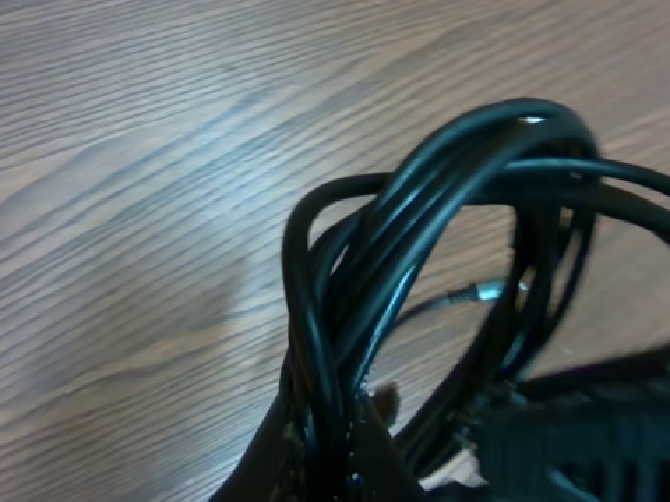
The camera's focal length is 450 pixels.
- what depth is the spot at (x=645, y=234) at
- ~379 mm
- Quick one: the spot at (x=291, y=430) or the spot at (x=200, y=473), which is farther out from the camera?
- the spot at (x=200, y=473)
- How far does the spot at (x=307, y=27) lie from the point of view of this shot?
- ~298 mm
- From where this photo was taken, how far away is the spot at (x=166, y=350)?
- ~267 mm
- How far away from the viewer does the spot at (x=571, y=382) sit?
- ~91 mm
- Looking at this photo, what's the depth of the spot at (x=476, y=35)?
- ~335 mm
